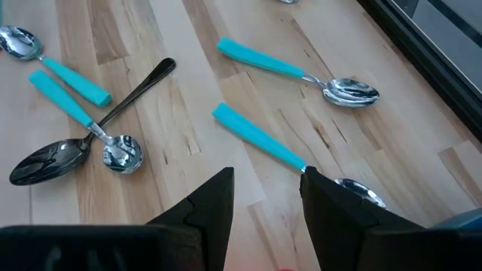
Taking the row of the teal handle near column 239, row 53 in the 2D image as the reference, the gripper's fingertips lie below it.
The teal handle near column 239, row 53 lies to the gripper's left.
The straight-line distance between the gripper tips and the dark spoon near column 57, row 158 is 22.9 cm.
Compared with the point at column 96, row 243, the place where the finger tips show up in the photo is higher.
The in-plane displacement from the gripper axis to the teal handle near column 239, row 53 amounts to 1.6 cm to the left and 4.7 cm up.
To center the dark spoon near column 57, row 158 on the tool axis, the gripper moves 19.2 cm to the left and 4.7 cm down.
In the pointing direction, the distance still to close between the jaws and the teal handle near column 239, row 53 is 21.6 cm.
